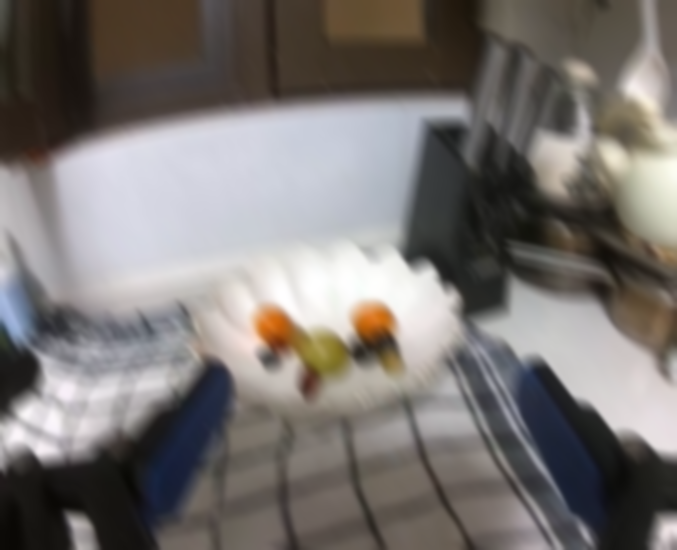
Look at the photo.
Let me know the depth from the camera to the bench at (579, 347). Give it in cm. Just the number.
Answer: 40.1
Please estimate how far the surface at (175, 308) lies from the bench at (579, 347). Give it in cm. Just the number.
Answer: 53.5
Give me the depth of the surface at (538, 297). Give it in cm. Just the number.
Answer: 50.1
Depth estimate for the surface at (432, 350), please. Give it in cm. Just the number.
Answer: 37.9
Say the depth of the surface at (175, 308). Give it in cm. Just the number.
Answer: 52.7
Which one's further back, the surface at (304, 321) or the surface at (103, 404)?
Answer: surface at (304, 321)
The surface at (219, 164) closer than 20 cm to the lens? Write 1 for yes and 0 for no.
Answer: 0
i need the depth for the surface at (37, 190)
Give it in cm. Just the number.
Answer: 42.5
